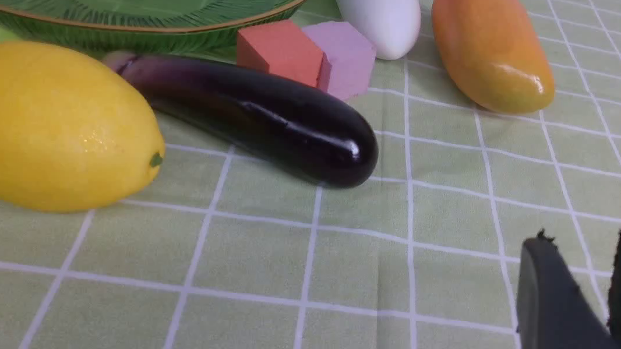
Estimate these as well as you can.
Query: Could you tell me whether the eggplant would fit into a gap 0.024 m wide? True or false?
Result: False.
Query: Need the eggplant's length.
Result: Roughly 0.129 m.
Query: Which one is deeper in the image, the lemon or the mango?
Result: the mango
